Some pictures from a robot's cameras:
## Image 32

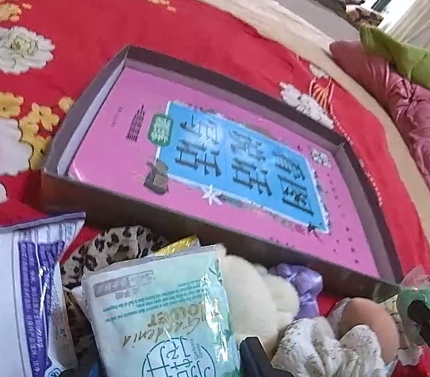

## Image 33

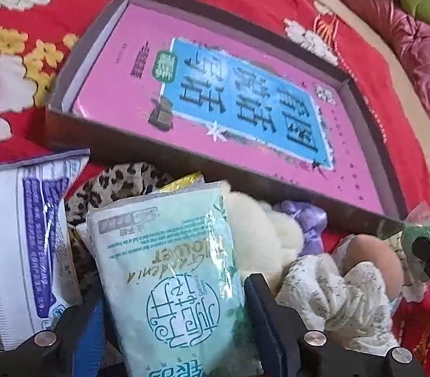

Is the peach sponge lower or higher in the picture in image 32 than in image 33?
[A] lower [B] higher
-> [A]
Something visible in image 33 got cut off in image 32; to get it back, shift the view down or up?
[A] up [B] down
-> [B]
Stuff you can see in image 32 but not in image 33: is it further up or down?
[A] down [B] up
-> [B]
